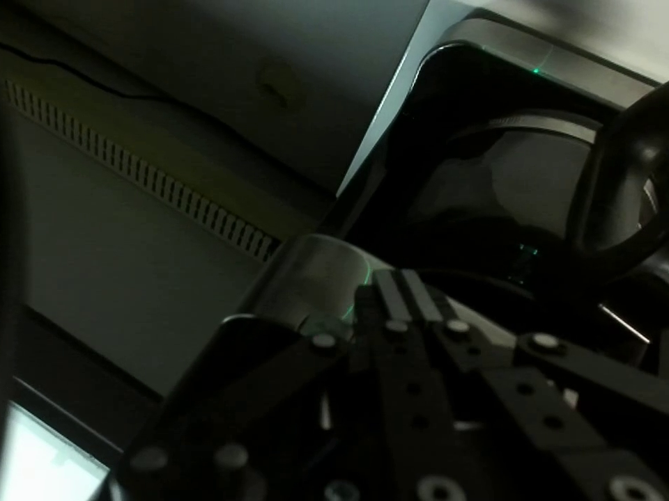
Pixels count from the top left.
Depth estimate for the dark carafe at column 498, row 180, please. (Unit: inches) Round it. It's about 11 in away.
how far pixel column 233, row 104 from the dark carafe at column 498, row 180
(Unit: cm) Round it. It's about 49 cm.
